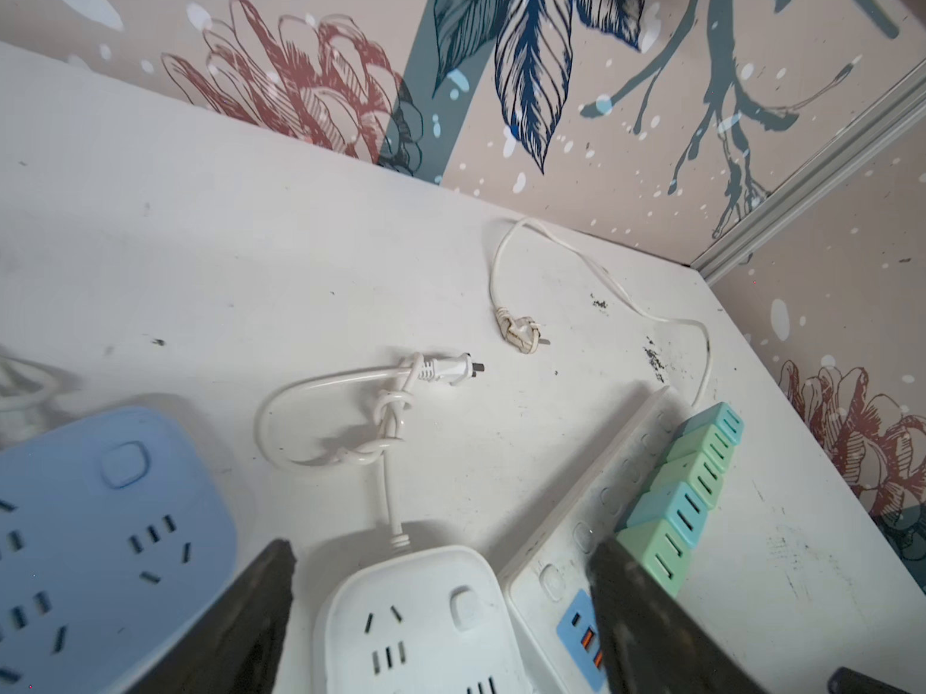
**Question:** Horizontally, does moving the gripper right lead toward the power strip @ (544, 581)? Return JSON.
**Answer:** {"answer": true}

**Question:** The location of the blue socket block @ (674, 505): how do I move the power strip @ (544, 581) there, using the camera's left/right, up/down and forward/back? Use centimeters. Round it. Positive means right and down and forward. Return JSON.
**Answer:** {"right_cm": 9, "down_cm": -3, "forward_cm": 2}

